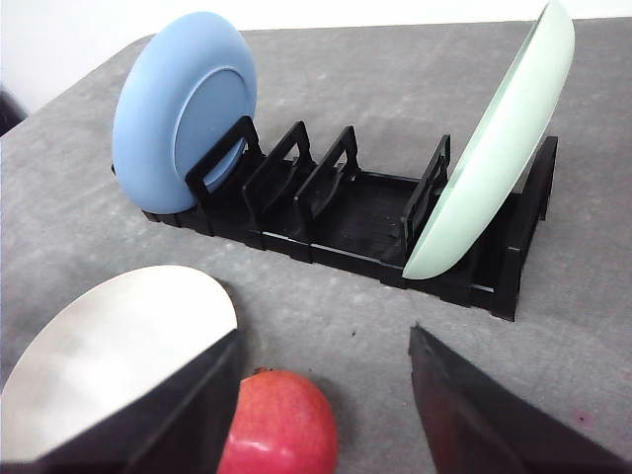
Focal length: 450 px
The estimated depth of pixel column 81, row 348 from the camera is 41 cm.
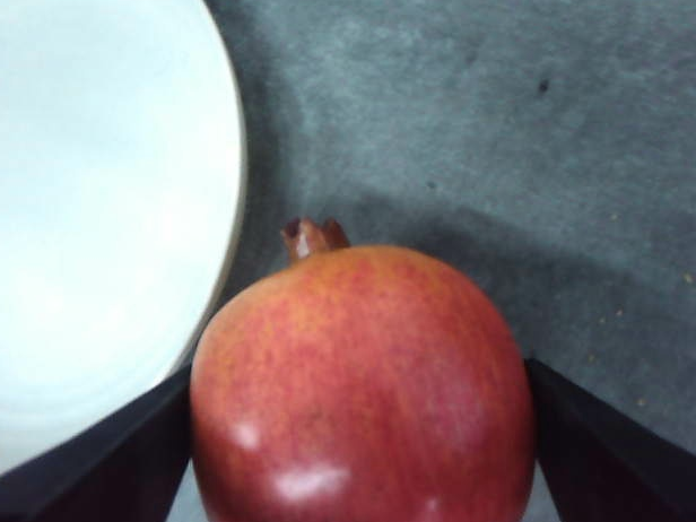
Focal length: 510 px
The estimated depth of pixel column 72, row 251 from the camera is 19 cm.
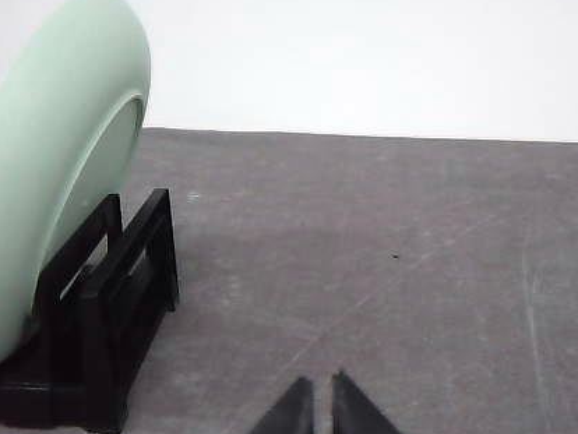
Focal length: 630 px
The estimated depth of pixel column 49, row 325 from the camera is 29 cm.
